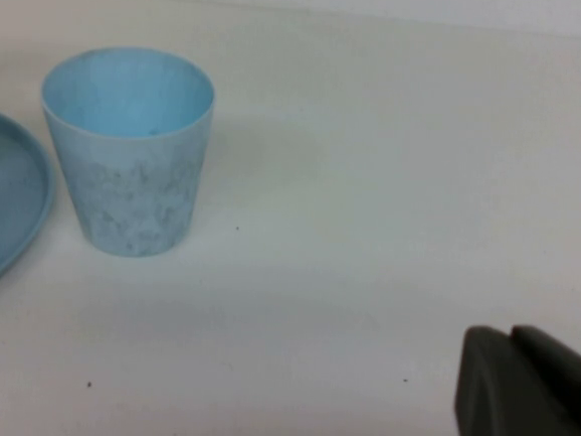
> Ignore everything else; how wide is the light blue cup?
Around 7 cm across.
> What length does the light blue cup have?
It measures roughly 10 cm.
